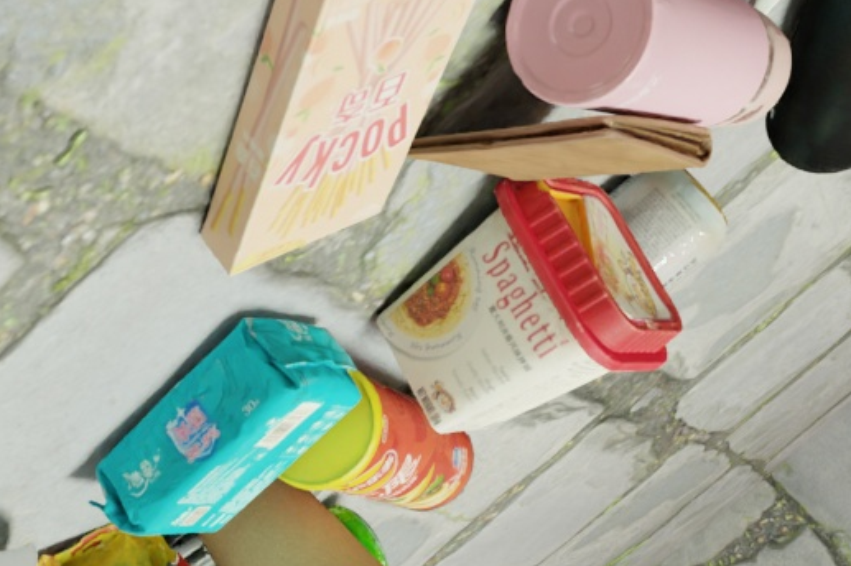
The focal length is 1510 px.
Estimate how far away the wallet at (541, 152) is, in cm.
69.1
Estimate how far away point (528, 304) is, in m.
0.758
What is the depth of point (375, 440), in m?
0.855
